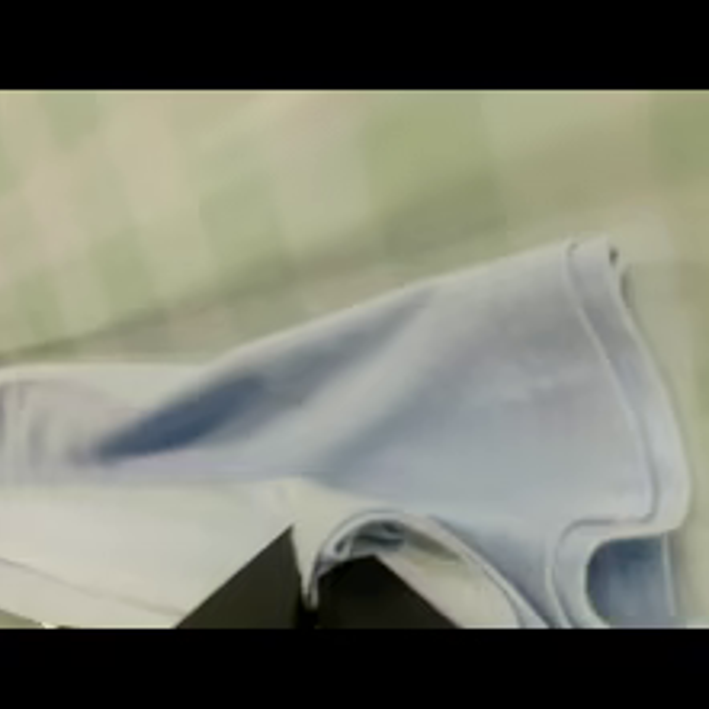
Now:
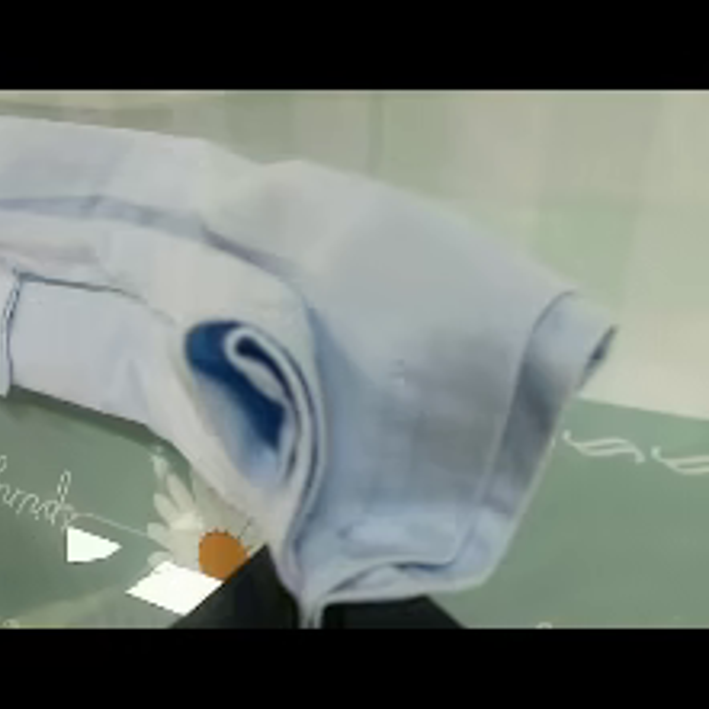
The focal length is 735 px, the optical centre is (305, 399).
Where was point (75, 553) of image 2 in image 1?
out of view
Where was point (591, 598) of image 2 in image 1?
out of view
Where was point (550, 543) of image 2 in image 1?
out of view
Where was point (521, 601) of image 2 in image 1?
out of view
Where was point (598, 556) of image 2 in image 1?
out of view
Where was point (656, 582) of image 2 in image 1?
out of view
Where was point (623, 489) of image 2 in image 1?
out of view
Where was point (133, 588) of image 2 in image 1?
out of view
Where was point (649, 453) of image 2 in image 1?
out of view
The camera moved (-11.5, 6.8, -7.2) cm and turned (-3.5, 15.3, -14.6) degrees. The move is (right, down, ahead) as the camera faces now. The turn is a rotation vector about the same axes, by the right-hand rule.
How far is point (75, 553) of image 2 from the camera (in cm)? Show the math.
Match in image 1: out of view, so can't triangulate
Estimated depth ~ 52.1 cm
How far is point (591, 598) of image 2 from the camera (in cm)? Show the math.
Match in image 1: out of view, so can't triangulate
Estimated depth ~ 33.2 cm
